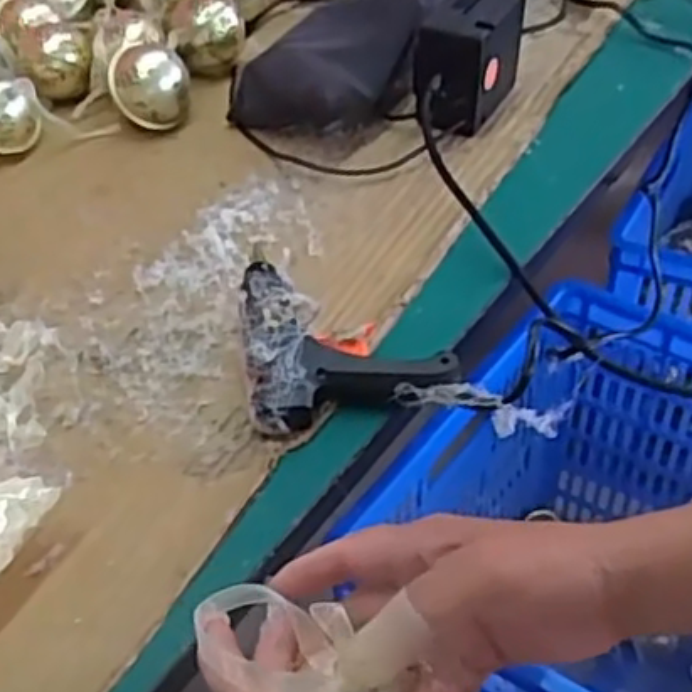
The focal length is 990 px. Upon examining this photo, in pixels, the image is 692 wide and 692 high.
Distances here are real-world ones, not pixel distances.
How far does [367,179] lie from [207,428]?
0.25 meters

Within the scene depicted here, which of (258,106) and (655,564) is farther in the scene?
(258,106)

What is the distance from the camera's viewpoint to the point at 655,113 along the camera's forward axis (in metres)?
0.77

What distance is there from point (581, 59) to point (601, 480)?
686mm

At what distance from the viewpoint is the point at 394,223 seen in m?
0.66

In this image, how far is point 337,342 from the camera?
549mm

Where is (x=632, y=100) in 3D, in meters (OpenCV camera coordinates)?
(0.213, -0.181, 0.790)

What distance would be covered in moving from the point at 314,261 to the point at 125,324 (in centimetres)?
12.4

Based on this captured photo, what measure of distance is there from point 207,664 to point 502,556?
0.12 m

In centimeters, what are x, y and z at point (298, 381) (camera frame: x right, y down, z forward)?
(-2.5, 2.0, 51.9)

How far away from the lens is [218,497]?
1.601ft

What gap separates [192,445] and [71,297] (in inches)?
6.21

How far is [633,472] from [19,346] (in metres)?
0.95

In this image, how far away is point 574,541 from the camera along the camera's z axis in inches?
14.60

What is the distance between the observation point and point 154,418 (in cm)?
52.9

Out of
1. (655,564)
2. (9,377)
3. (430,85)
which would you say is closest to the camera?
(655,564)

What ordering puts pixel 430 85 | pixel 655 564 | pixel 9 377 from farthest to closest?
pixel 430 85, pixel 9 377, pixel 655 564

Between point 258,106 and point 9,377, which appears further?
point 258,106

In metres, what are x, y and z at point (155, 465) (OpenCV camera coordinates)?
(-0.099, 0.063, 0.504)

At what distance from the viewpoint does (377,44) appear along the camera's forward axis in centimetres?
73.7

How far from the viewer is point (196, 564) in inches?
17.96

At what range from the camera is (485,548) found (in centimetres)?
36.0
